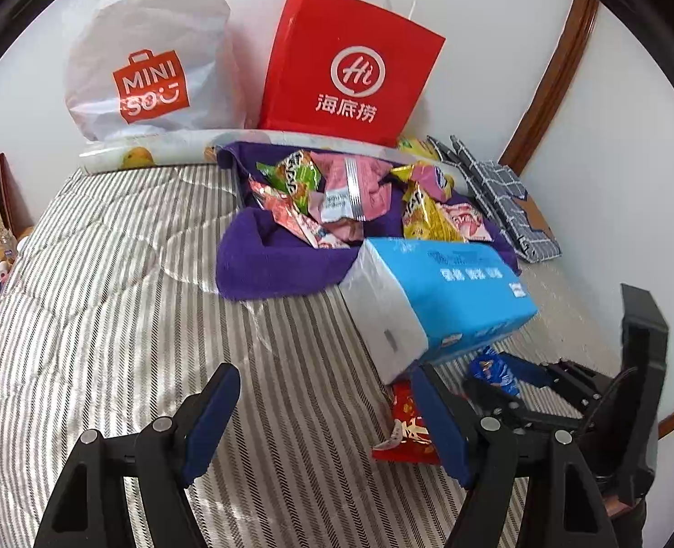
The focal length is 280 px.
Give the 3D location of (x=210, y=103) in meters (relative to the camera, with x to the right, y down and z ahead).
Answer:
(-0.154, -0.218, 0.276)

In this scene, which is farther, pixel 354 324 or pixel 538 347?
pixel 538 347

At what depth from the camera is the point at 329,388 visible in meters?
0.162

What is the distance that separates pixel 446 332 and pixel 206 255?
0.605 feet

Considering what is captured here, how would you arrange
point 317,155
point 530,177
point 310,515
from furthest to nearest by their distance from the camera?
1. point 530,177
2. point 317,155
3. point 310,515

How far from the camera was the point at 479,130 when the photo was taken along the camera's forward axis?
594 mm

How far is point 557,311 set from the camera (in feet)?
1.108

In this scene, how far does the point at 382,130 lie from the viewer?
0.416 meters

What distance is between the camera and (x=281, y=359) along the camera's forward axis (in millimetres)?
167

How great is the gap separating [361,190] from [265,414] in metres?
0.176

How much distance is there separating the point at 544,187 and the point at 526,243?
378 mm

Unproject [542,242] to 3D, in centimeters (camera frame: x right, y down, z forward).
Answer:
(42.4, -7.3, 45.9)

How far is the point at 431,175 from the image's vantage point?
13.05 inches

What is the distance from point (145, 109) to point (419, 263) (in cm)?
35.1

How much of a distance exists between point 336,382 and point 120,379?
0.137 meters

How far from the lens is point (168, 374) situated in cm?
13.4

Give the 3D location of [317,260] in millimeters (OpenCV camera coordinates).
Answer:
(-13, -9, 191)

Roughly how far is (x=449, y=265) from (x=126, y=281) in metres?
0.238

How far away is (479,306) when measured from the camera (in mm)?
170

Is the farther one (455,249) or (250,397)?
(455,249)

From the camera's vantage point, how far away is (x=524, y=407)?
13.7cm

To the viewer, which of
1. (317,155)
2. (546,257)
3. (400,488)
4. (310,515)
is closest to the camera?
(310,515)

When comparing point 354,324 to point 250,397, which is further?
point 354,324
